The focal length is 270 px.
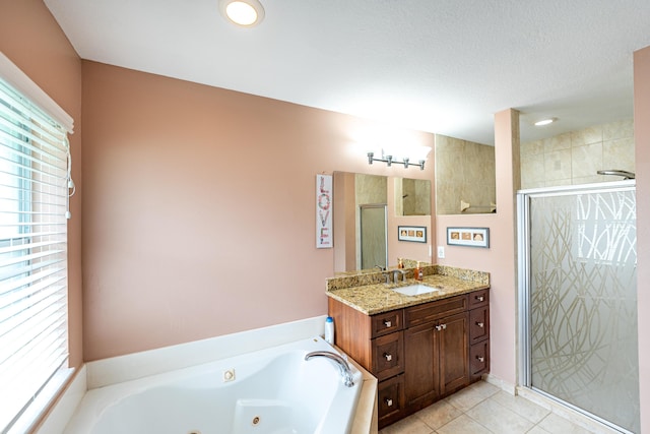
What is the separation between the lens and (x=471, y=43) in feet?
4.71

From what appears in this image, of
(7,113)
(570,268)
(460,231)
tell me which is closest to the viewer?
(7,113)

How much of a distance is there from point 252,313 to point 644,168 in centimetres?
258

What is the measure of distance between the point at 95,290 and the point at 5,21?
129 cm

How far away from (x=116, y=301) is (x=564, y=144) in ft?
14.4

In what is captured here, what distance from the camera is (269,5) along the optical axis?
1.17 metres

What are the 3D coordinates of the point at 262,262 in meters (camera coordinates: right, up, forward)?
(-0.47, -0.34, 2.02)

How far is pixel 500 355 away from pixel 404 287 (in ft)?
3.33

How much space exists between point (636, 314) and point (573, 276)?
372 millimetres

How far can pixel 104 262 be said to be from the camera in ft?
5.19

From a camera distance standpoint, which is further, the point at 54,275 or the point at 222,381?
the point at 222,381

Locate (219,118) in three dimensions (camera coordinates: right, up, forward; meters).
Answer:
(-0.74, 0.69, 1.89)

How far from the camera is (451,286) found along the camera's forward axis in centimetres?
240

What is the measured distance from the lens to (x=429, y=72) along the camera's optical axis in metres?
1.72

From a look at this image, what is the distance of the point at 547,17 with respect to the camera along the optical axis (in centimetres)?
126

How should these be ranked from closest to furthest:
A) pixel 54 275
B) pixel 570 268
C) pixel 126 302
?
pixel 54 275 < pixel 126 302 < pixel 570 268

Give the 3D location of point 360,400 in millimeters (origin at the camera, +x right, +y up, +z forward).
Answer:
(199, -1046, 1530)

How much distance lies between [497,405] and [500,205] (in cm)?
162

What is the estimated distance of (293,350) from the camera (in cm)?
196

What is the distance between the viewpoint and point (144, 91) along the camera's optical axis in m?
1.69

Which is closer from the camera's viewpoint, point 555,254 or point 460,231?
point 555,254

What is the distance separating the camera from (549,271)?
2168mm

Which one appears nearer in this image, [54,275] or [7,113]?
[7,113]
